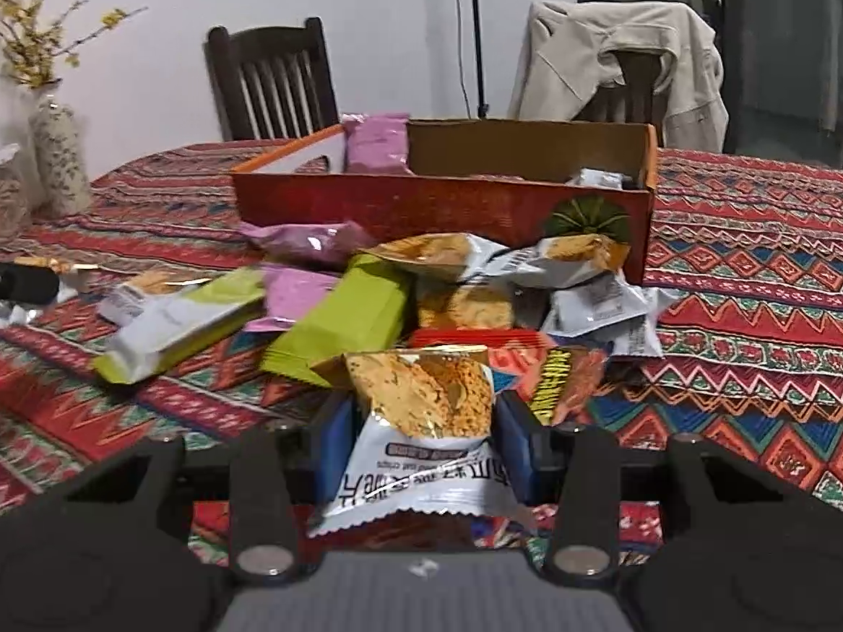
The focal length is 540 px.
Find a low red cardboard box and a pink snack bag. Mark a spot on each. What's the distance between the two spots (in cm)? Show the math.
Low red cardboard box: at (438, 199), depth ≈ 35.6 cm
Pink snack bag: at (374, 140), depth ≈ 55.6 cm
Offset in the image plane ≈ 11.3 cm
Depth offset = 55.6 - 35.6 = 20.0 cm
Straight-line distance = sqrt(offset in the image plane^2 + depth offset^2) = sqrt(11.3^2 + 20.0^2) = 23.0 cm
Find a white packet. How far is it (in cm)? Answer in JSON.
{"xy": [394, 473], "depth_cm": 11.8}
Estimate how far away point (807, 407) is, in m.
0.213
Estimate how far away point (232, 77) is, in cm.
100.3
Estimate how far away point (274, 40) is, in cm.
113.4
